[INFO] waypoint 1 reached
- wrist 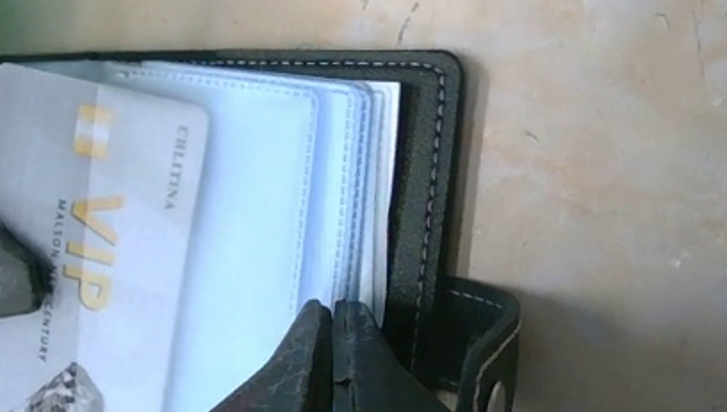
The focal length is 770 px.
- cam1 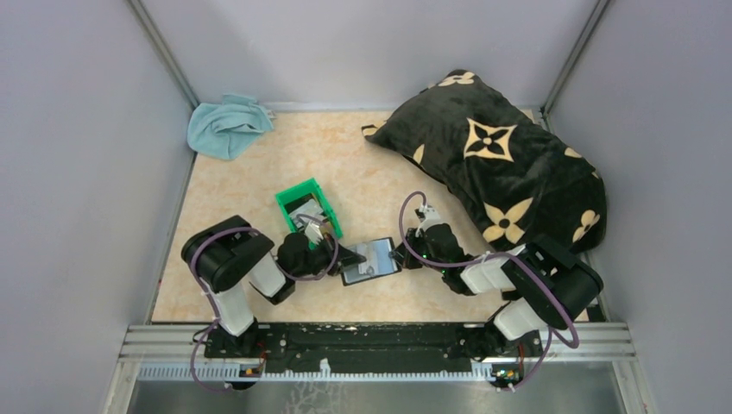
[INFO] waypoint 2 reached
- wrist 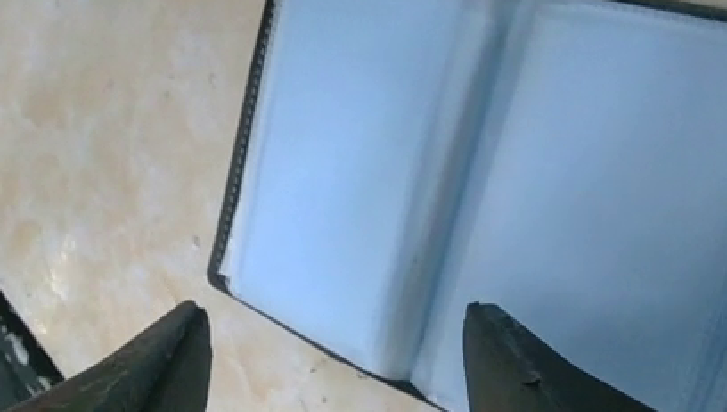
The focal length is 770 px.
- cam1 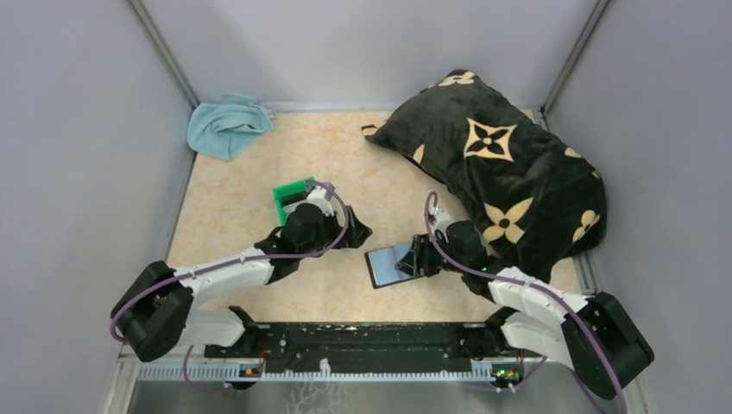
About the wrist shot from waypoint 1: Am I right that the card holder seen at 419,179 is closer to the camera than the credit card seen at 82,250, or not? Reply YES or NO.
YES.
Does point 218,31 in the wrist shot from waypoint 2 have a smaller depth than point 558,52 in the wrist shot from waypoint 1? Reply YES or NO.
NO.
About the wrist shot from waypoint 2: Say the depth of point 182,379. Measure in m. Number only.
0.122
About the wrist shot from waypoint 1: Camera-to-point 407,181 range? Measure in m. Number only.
0.144
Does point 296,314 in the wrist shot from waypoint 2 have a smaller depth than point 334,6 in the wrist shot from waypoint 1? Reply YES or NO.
NO.
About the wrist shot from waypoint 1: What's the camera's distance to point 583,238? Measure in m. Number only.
0.131
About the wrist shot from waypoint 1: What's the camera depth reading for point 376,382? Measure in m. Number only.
0.100
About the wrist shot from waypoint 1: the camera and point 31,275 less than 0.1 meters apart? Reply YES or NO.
NO.
